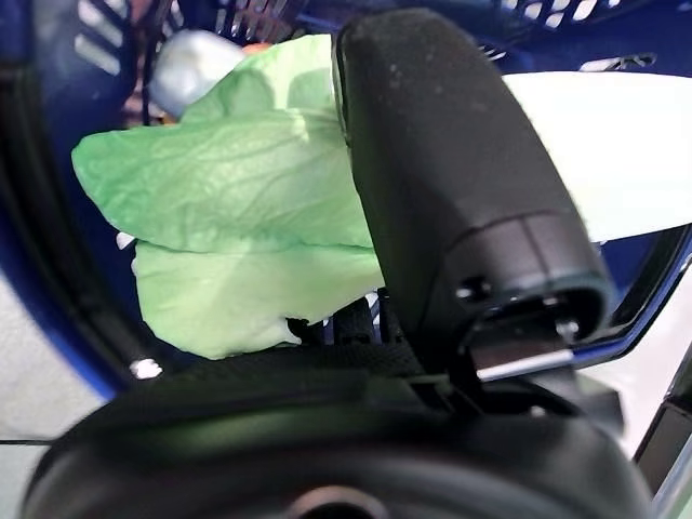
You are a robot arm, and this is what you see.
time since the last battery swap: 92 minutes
What is the depth value of pixel (136, 180) in centimeters? Tell me briefly.
Answer: The distance between the lens and pixel (136, 180) is 12.6 centimetres.
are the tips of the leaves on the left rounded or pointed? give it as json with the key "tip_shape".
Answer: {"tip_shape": "rounded"}
Estimate the true distance between the pale green leafy cabbage at (233, 207) and pixel (127, 213). Answer in centimeters. Use a full sentence.
Answer: Measured in 3D, the distance from the pale green leafy cabbage at (233, 207) to pixel (127, 213) is 4.2 centimetres.
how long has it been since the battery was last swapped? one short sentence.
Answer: it's been 92 minutes since the last battery swap.
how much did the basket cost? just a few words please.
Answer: can't tell from the photo
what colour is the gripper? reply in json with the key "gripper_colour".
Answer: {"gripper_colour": "black"}
Tell me the distance from the viewpoint to pixel (128, 162). Answer in centimeters. Tell me briefly.
Answer: The depth of pixel (128, 162) is 12.5 centimetres.
Is it the pale green leafy cabbage at (233, 207) or pixel (218, 61) that's closer to the camera? Use a full sentence.
Answer: In the depth comparison of the pale green leafy cabbage at (233, 207) and pixel (218, 61), the closer one is the pale green leafy cabbage at (233, 207).
